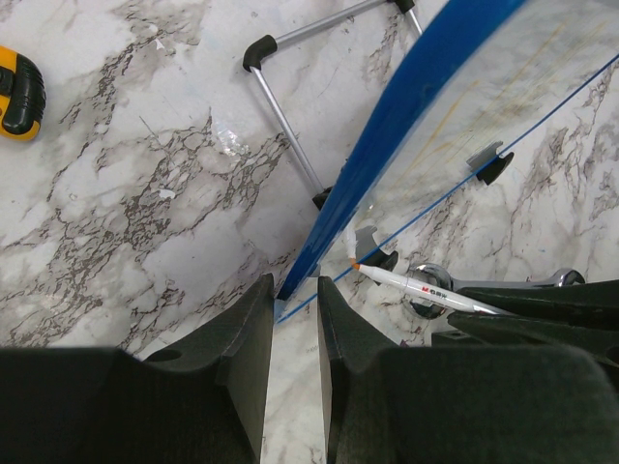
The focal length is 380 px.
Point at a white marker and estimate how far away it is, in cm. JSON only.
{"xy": [413, 287], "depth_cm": 22.2}
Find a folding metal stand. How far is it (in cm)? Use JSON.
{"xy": [267, 45], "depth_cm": 24.0}
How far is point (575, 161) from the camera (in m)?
0.39
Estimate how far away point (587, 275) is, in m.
0.39
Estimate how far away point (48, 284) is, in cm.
18.8
